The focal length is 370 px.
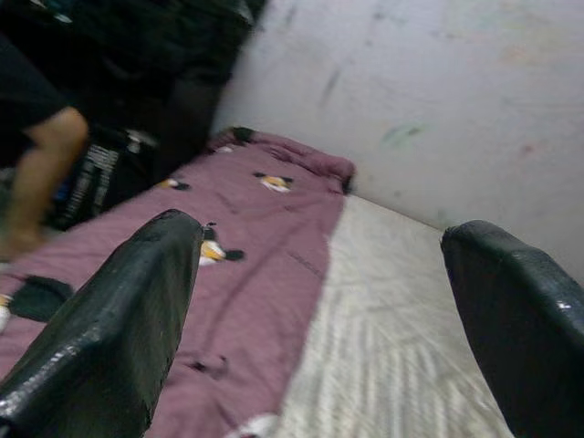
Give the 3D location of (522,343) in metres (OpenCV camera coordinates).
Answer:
(0.043, 0.024, 0.069)

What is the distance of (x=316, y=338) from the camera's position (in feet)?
2.223

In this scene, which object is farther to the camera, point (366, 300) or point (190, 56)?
point (190, 56)

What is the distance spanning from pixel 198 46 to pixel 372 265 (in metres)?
0.773

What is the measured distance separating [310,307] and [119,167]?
863 mm

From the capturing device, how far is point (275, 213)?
1011 mm

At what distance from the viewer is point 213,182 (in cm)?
105.2

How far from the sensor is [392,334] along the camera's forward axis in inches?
29.95

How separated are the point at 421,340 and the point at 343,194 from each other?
66.6cm

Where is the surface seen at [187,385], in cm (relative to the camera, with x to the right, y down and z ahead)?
(-12.5, 20.2, 43.6)

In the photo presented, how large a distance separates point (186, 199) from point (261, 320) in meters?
0.428

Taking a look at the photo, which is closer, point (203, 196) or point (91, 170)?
point (203, 196)

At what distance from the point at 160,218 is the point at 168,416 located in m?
0.396

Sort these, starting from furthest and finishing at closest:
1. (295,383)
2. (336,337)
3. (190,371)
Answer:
1. (336,337)
2. (295,383)
3. (190,371)

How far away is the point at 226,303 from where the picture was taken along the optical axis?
63.2 centimetres

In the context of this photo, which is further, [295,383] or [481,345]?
[295,383]

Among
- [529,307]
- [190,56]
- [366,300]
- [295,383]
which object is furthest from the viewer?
[190,56]

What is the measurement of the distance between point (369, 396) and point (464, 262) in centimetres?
58.6

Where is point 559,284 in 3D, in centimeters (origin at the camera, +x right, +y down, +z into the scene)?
(4.7, 1.2, 6.5)

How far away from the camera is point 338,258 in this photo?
96.5cm

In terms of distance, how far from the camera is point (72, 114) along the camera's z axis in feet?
3.147

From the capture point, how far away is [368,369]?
0.652m

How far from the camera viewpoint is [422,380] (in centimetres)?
67.3
